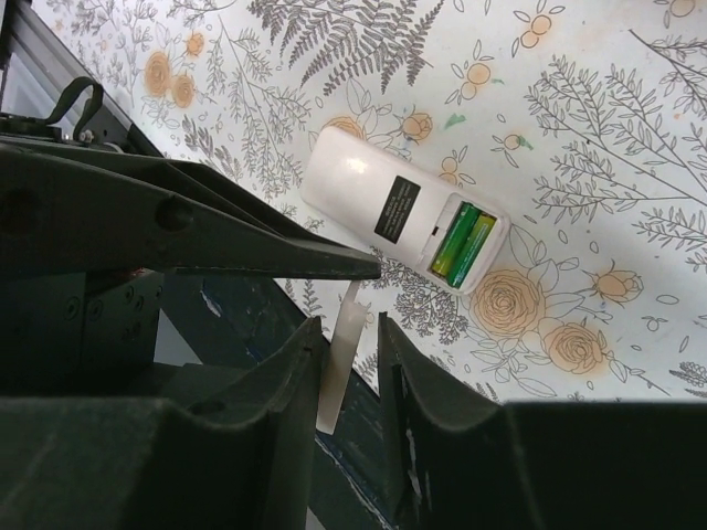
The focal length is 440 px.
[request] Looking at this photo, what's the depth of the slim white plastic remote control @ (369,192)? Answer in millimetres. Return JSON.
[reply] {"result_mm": 261}
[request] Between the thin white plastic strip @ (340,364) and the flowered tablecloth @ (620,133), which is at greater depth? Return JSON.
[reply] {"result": "flowered tablecloth"}
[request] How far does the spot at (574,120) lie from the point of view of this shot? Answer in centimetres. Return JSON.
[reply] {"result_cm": 21.5}
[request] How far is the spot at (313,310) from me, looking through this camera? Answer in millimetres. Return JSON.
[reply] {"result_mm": 319}
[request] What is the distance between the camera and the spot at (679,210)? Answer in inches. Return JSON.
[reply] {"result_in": 7.7}
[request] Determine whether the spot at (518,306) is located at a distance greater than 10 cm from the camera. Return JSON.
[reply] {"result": true}
